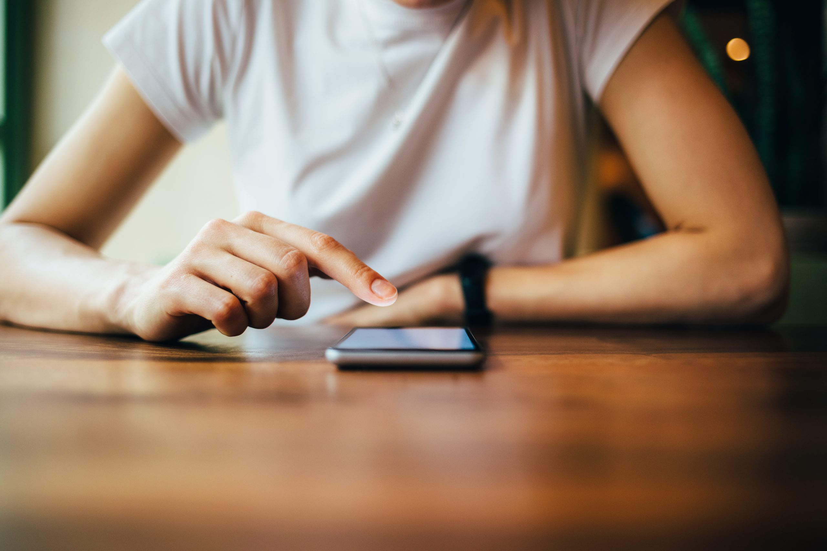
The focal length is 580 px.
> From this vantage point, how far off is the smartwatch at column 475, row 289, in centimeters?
41.6 cm.
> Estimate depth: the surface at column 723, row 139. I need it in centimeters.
42.3 cm.
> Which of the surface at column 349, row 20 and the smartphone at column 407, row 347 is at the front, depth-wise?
The smartphone at column 407, row 347.
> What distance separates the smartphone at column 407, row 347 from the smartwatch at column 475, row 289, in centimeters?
17.1 cm.
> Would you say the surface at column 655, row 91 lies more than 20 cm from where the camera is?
Yes.
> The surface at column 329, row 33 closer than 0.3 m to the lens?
No.
